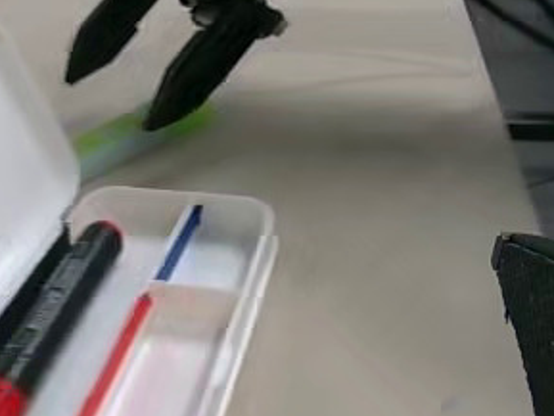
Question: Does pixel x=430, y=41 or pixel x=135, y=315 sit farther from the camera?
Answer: Pixel x=430, y=41.

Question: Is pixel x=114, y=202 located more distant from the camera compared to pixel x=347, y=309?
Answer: Yes.

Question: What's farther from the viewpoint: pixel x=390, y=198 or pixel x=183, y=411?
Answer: Pixel x=390, y=198.

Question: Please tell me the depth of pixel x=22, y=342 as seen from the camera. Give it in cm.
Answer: 24.7 cm.

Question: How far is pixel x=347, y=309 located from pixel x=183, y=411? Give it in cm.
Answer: 7.6 cm.

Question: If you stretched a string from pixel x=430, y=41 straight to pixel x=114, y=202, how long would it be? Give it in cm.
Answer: 27.0 cm.

